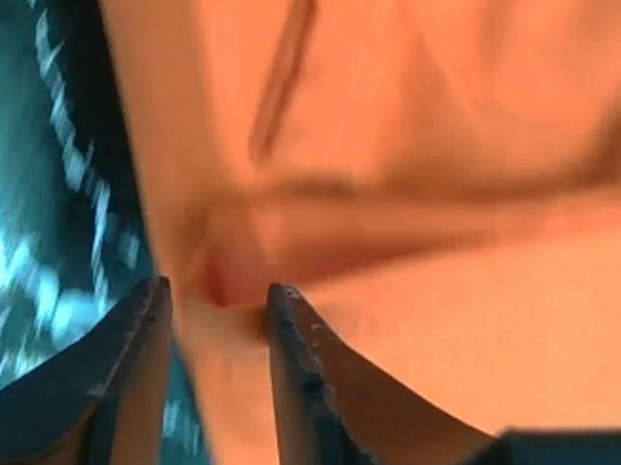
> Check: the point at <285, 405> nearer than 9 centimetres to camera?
No
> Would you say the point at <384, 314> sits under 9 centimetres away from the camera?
No
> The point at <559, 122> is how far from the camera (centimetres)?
About 16.5 centimetres
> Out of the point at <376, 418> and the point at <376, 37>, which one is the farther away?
The point at <376, 37>
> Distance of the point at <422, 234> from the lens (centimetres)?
About 15.8 centimetres
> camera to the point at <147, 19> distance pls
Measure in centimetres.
About 13.1 centimetres
